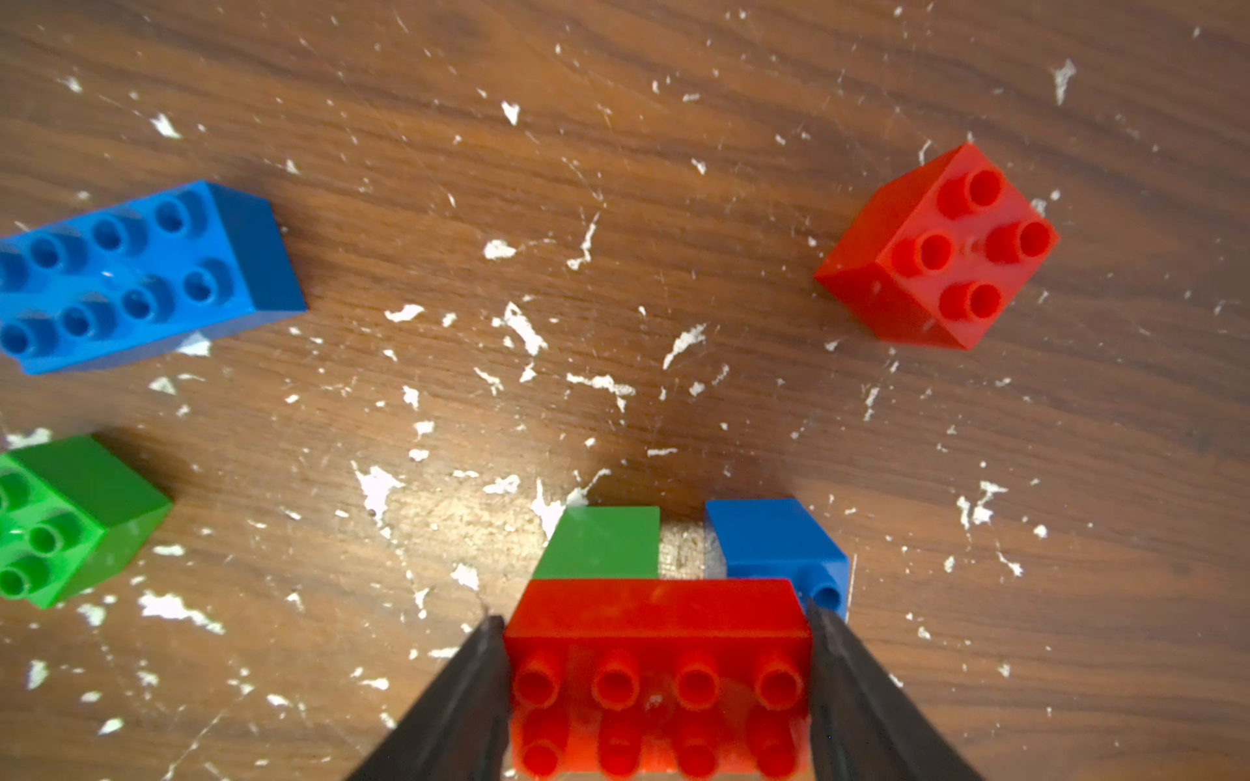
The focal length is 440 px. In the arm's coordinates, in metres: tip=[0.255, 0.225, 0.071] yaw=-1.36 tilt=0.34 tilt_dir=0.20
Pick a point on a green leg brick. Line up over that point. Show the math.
Green leg brick: at (605, 541)
Spot straight below the gripper: (648, 644)
Error right in the image ≈ -0.012 m
Error up in the image ≈ 0.008 m
Image right, in the arm's axes = (cos(yaw), sin(yaw)) = (cos(-1.36), sin(-1.36)) = (0.209, -0.978)
Image up, in the arm's axes = (-sin(yaw), cos(yaw)) = (0.978, 0.209)
Move = error right × image right + error up × image up = -0.012 × (0.209, -0.978) + 0.008 × (0.978, 0.209) = (0.005, 0.013) m
Goal = tip + move = (0.255, 0.225) + (0.005, 0.013) = (0.260, 0.238) m
Distance to move = √(0.005² + 0.013²) = 0.014 m
Lined up to begin with (within 0.02 m)? 0.014 < 0.02, so yes
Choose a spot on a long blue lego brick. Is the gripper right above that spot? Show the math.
Long blue lego brick: at (765, 541)
Spot straight below the gripper: (648, 644)
Error right in the image ≈ 0.033 m
Error up in the image ≈ 0.009 m
Image right, in the arm's axes = (cos(yaw), sin(yaw)) = (cos(-1.36), sin(-1.36)) = (0.209, -0.978)
Image up, in the arm's axes = (-sin(yaw), cos(yaw)) = (0.978, 0.209)
Move = error right × image right + error up × image up = 0.033 × (0.209, -0.978) + 0.009 × (0.978, 0.209) = (0.016, -0.030) m
Goal = tip + move = (0.255, 0.225) + (0.016, -0.030) = (0.271, 0.195) m
Distance to move = √(0.016² + (-0.030)²) = 0.034 m
Lined up (within 0.02 m)? 0.034 ≥ 0.02, so no
